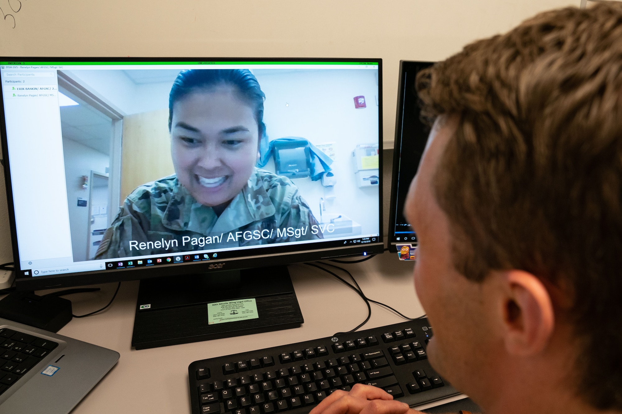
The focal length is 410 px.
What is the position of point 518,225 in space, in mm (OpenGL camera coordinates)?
(171, -15, -338)

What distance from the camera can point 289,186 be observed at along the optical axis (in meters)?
0.88

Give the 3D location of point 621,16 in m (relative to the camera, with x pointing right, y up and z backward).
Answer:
(0.25, 0.16, -0.33)

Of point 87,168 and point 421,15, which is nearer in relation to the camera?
point 87,168

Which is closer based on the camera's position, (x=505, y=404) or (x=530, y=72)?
(x=530, y=72)

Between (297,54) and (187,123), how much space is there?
38cm

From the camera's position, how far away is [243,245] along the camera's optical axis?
0.86 m

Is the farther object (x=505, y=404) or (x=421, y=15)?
(x=421, y=15)

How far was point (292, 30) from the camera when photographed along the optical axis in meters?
1.02

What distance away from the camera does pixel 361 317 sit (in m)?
0.87

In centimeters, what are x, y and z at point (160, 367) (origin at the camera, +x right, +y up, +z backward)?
(-26, -28, -72)

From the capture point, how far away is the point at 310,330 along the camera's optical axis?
82cm

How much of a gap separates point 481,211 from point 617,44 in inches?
6.2

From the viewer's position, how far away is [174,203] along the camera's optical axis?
0.82m

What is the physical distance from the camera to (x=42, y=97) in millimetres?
745

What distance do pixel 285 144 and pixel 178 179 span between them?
227mm

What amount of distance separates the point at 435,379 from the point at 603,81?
526 mm

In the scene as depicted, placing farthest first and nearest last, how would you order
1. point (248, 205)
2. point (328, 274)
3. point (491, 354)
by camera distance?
1. point (328, 274)
2. point (248, 205)
3. point (491, 354)

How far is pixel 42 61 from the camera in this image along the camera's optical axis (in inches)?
29.0

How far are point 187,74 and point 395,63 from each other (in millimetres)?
579

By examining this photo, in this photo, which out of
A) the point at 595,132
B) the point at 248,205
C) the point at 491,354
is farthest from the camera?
the point at 248,205

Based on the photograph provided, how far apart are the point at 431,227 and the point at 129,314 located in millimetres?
698

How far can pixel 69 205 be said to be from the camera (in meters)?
0.77
